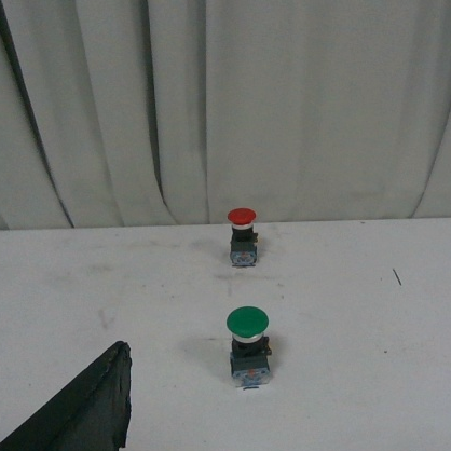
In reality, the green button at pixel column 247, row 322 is 3.8 cm wide.
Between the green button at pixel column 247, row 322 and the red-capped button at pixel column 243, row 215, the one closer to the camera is the green button.
